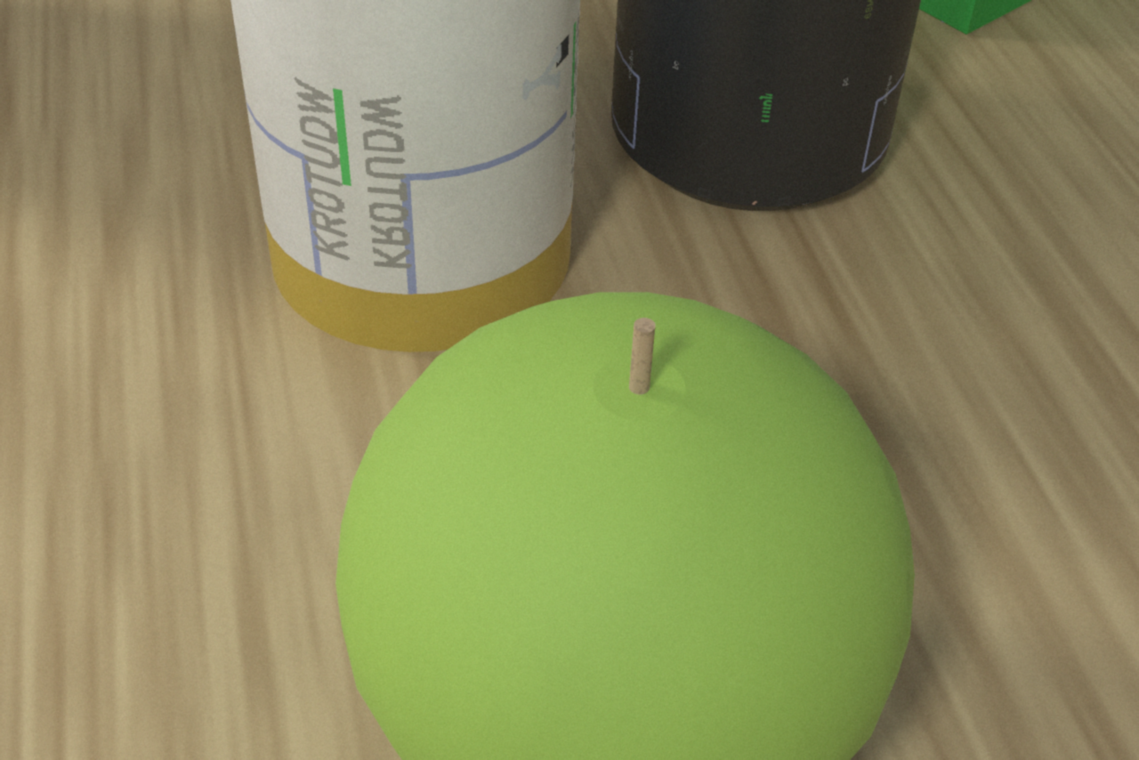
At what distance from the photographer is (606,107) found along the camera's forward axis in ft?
1.128

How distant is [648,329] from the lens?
17.0cm

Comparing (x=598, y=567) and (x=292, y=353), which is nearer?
(x=598, y=567)

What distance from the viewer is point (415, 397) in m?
0.191

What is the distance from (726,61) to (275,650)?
140 mm

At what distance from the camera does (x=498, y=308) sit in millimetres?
283

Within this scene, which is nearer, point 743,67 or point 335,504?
point 335,504

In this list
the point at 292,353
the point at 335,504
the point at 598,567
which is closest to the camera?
the point at 598,567

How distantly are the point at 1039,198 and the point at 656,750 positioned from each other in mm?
200

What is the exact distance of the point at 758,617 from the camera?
0.167 meters

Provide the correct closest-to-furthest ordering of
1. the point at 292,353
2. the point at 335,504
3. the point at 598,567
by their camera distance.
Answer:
1. the point at 598,567
2. the point at 335,504
3. the point at 292,353

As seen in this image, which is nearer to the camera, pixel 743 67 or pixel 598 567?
pixel 598 567

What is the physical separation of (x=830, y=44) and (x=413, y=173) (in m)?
0.087

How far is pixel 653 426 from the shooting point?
0.173 meters

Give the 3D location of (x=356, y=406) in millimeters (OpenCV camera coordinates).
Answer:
(-39, 5, 273)

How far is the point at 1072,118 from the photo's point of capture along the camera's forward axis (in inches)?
13.61

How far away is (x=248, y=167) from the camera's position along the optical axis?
324 mm

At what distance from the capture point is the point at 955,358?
0.942 feet

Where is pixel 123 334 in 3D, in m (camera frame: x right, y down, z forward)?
(-0.086, -0.009, 0.285)

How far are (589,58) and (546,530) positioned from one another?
21.3cm

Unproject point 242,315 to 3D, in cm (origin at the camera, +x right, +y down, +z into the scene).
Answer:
(-6.4, -1.3, 29.0)

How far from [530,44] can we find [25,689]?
131mm
